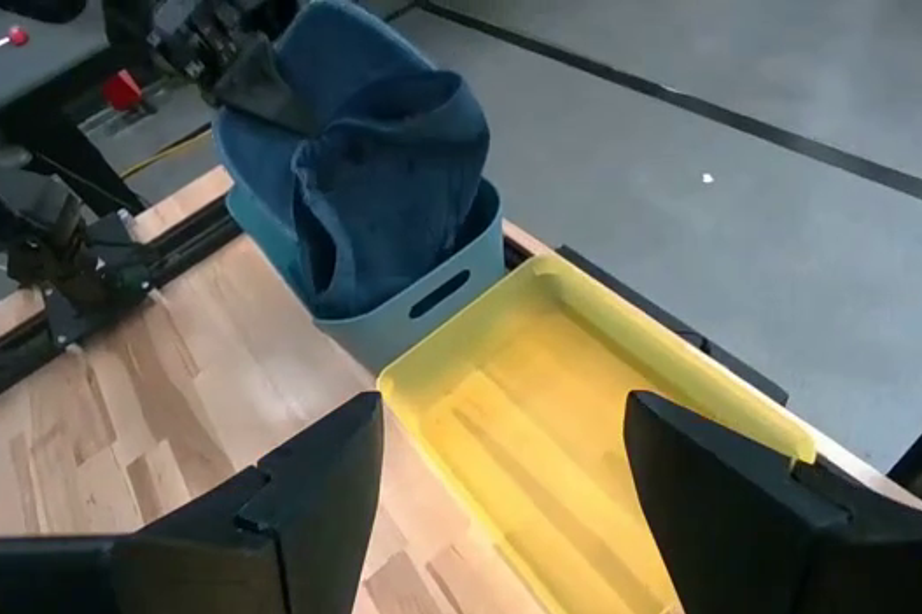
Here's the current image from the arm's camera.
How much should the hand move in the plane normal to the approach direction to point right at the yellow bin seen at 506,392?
right by 28 mm; down by 180 mm
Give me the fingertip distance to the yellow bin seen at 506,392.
390 mm
